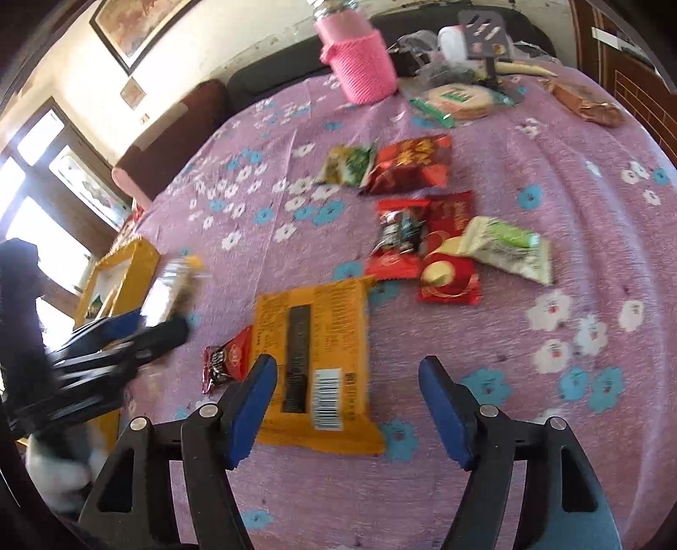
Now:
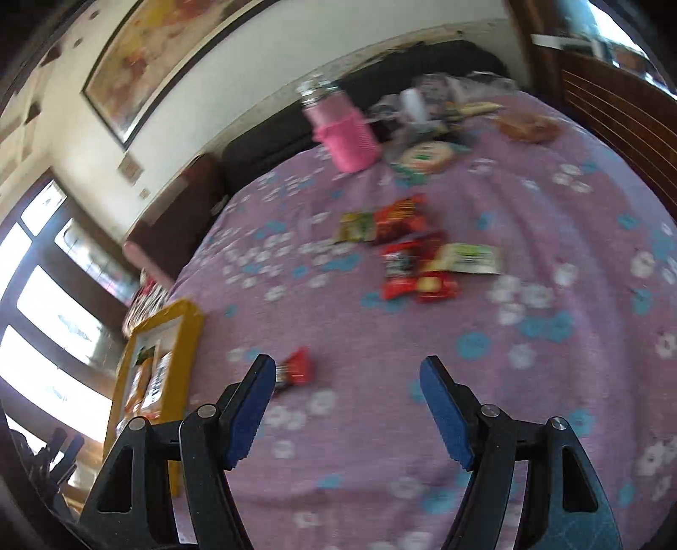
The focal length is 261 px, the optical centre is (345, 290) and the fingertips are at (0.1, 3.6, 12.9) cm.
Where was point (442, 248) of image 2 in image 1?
[468, 221]
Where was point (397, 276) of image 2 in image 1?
[393, 248]
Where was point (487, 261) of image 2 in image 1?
[531, 258]
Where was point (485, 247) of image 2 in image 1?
[530, 235]
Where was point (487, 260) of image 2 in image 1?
[531, 257]
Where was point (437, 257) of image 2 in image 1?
[459, 233]
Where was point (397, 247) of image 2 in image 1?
[400, 203]
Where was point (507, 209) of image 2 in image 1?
[563, 190]
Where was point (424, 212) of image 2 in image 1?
[446, 161]
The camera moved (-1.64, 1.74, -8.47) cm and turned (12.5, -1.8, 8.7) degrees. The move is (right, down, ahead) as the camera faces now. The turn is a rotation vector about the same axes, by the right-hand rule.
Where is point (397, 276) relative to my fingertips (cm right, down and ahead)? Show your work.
Match in image 1: (393, 248)
Lens distortion: small
Corrected for the turn = (393, 248) rotated by (-12.5, 1.8, -8.7) degrees = (398, 298)
Disparity in y = 298 − 276 = 22 px
Pixels from centre = 298 − 290 = 8 px
Depth = (focal length × move down − pixels from centre × move ahead) / disparity = (261 × 1.74 − 8 × (-8.47)) / 22 = (454.14 − (-67.76)) / 22 = 521.9 / 22 = 23.7 cm
Right of the camera ≈ 4.8 cm
Down from the camera ≈ -1.4 cm
Offset = (right, down, depth) − fingertips = (4.8, -1.4, 23.7) − (0.1, 3.6, 12.9) = (4.7, -5.0, 10.8) cm
Between the fingers? no
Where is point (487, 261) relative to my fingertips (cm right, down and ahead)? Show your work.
Match in image 1: (531, 258)
Lens distortion: too large to triangulate
Estimated depth ≈ 19.5 cm
Right of the camera ≈ 12.0 cm
Down from the camera ≈ -2.5 cm
Offset = (right, down, depth) − fingertips = (12.0, -2.5, 19.5) − (0.1, 3.6, 12.9) = (11.9, -6.1, 6.6) cm
Between the fingers? no
